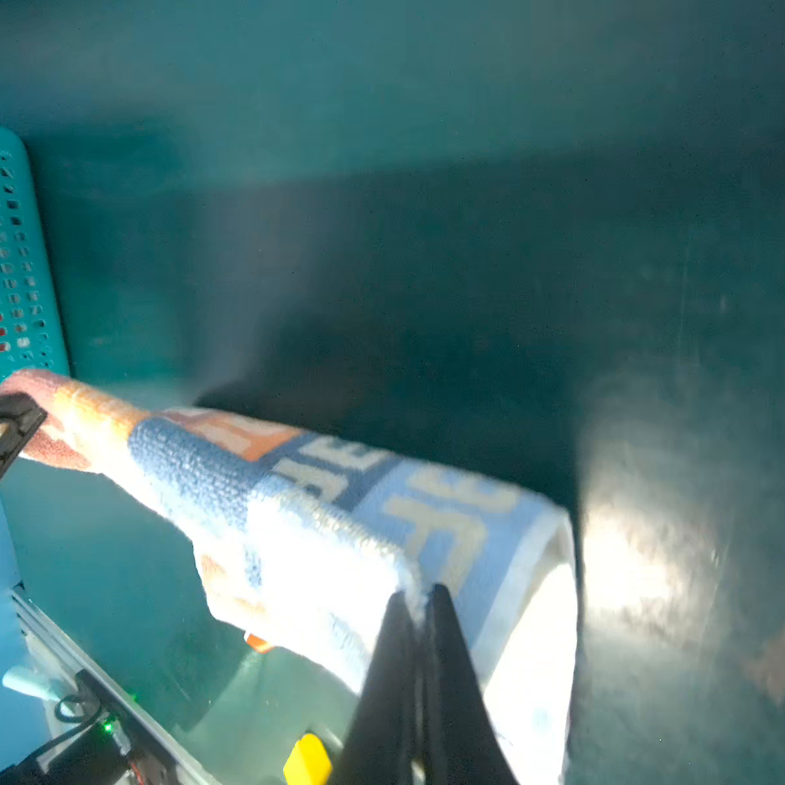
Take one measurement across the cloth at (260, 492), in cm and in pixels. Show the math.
Actual size ≈ 27.7 cm
Edges: (34, 369), (574, 663)
Size in pixels = √((574 − 34)² + (663 − 369)²) = 615 px
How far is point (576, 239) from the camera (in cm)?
14.8
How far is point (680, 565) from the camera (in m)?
0.155
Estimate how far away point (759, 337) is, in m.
0.129
